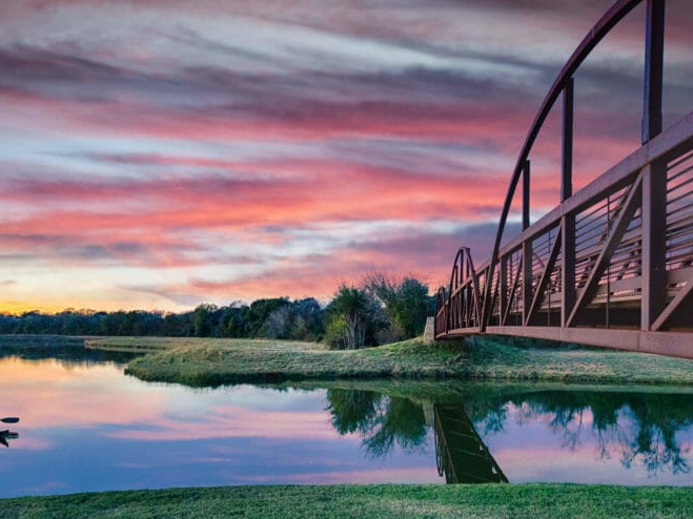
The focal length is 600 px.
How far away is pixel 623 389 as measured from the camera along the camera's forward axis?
2802 centimetres

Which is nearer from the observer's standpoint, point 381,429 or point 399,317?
point 381,429

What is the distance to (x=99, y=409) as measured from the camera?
23858 mm

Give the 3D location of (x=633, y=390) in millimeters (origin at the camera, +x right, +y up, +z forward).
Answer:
(13482, -6157, 27766)

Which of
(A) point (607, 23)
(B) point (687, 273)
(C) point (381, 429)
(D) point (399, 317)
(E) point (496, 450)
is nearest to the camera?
(B) point (687, 273)

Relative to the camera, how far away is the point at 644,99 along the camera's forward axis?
602 centimetres

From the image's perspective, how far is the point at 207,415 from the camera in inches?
879

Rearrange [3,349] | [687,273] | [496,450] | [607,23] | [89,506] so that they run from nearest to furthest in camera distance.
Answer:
1. [687,273]
2. [607,23]
3. [89,506]
4. [496,450]
5. [3,349]

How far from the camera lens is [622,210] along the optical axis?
626 centimetres

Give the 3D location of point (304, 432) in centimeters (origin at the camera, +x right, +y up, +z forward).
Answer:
(-134, -557, 1922)

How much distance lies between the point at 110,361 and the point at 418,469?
3847cm

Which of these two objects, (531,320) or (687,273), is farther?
(531,320)

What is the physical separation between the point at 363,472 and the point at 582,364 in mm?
24871

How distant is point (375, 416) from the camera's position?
22.1 metres

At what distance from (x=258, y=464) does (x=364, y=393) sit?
13.3 meters

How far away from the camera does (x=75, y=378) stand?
35.2m

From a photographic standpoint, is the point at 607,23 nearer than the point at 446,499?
Yes

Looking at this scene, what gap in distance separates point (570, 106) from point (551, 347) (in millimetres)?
45256

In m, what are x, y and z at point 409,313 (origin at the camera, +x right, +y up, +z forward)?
(5.43, -4.67, 51.17)

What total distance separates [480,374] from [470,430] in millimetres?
14363

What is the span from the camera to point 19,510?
8.80 metres

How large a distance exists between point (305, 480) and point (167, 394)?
649 inches

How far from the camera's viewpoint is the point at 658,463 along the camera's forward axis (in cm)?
1422
